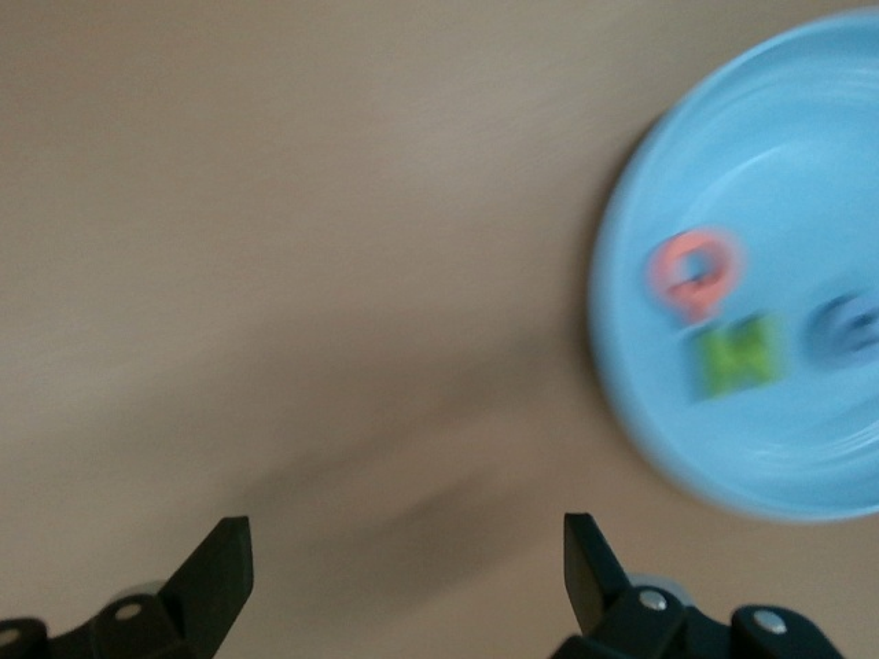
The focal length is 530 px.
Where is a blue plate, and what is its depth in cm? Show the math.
Pixel: (734, 305)
Edges: (734, 61), (734, 508)
Span in pixels = 508 - 61 = 447 px
Physical span ≈ 17.8 cm
Depth = focal length * physical span / span in pixels = 530 * 17.8 / 447 = 21.1 cm
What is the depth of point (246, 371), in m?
0.228
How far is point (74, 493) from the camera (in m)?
0.233
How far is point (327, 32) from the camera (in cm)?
20.9
